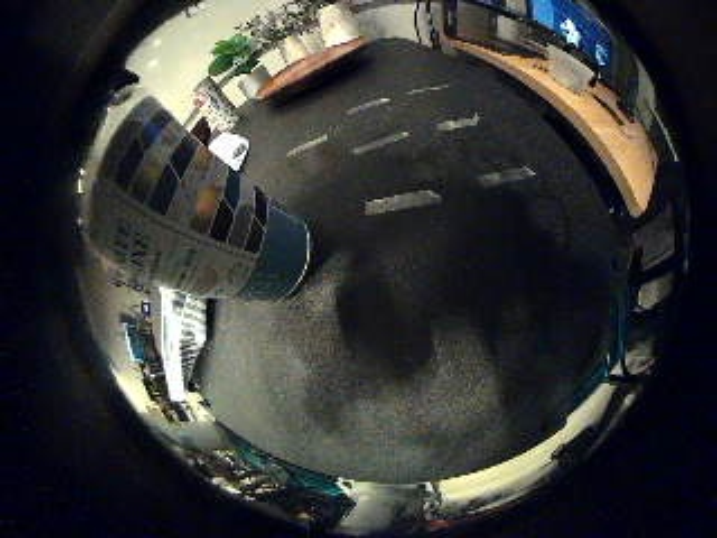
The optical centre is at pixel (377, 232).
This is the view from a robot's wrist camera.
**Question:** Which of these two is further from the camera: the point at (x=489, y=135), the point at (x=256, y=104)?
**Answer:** The point at (x=256, y=104).

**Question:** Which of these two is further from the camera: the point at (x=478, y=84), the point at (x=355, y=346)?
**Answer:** The point at (x=478, y=84).

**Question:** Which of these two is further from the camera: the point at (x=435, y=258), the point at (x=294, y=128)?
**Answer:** The point at (x=294, y=128).

